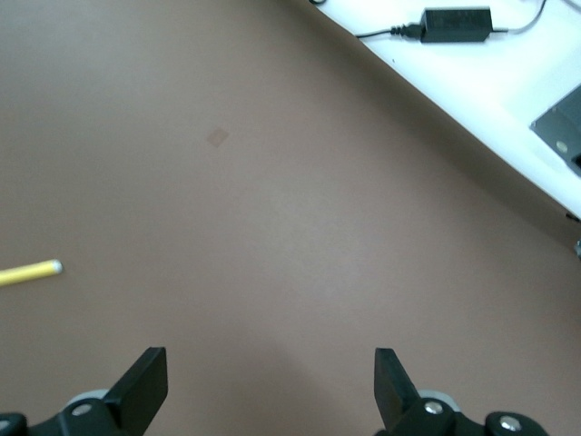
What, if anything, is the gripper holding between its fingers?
Nothing
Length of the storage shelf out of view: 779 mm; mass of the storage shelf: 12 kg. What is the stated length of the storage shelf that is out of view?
779 mm
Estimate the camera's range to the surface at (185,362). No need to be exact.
around 47 cm
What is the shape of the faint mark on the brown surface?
A diamond or tilted square
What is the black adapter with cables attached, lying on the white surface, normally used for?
Supplying power to electronic devices
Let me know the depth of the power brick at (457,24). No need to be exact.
around 55 cm
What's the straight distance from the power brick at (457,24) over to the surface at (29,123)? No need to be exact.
around 71 cm
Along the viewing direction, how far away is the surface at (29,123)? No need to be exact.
around 57 cm
